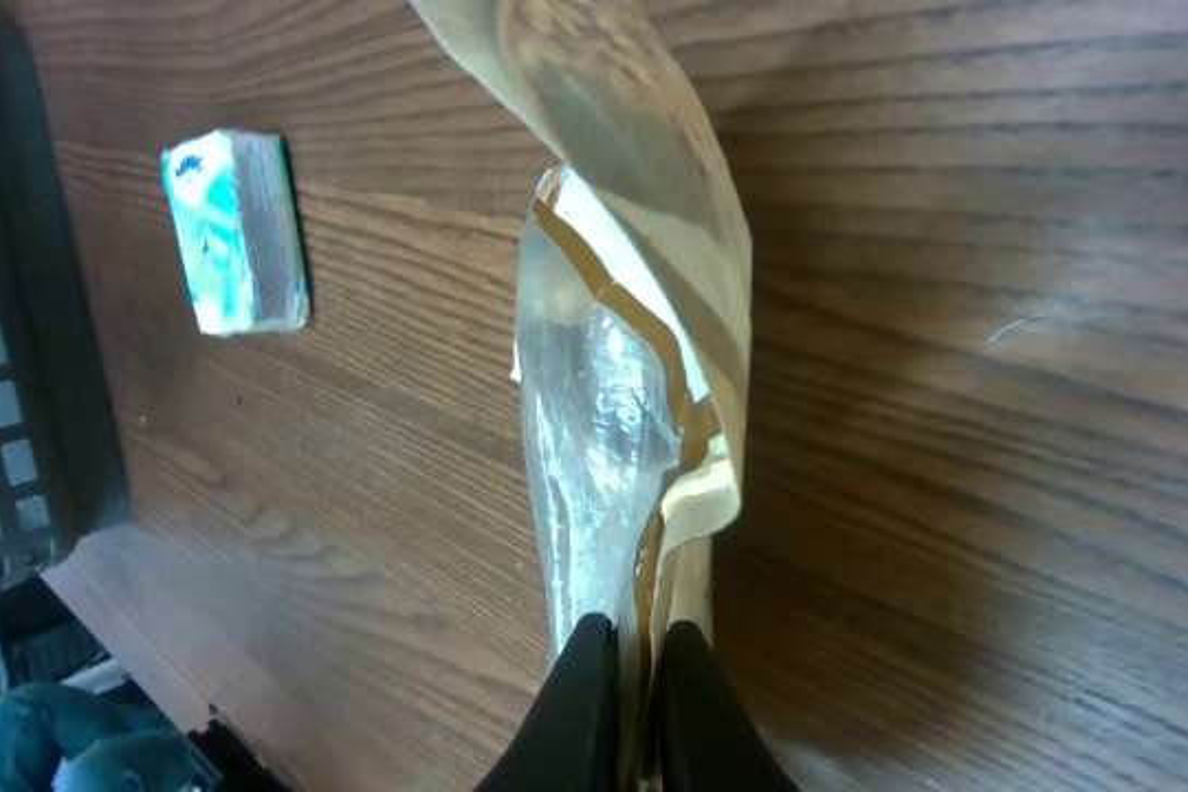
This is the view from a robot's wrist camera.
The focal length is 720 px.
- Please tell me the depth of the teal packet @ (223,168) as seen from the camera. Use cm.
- Looks like 26.1 cm.
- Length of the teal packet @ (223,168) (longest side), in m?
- I'd say 0.074 m.
